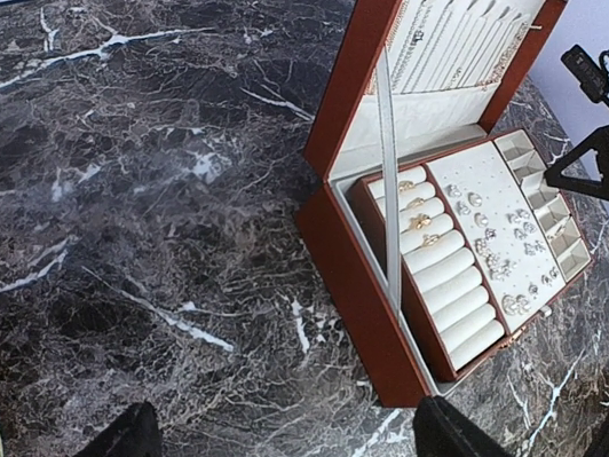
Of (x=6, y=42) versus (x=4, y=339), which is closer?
(x=4, y=339)

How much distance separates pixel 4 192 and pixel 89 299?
105 millimetres

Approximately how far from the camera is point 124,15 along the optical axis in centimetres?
32.7

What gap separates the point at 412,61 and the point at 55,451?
34.5cm

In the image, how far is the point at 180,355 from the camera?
24.0 cm

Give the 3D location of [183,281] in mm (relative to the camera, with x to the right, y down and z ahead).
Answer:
(-83, 37, 261)

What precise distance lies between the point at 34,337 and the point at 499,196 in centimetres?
36.7

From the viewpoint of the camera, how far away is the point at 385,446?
0.271 metres

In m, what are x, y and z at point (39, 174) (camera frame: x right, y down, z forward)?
(-0.194, -0.038, 0.241)

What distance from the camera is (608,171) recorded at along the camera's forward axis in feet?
0.893

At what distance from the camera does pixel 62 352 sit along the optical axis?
0.208m

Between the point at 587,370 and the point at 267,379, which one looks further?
the point at 587,370

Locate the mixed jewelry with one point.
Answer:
[491, 234]

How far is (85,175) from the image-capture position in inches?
10.11

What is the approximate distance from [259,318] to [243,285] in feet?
0.086

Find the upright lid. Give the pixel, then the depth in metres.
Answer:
[461,34], 0.250 metres

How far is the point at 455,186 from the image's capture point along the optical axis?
11.71 inches

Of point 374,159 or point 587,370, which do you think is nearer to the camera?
point 374,159

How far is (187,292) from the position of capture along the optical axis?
0.258m
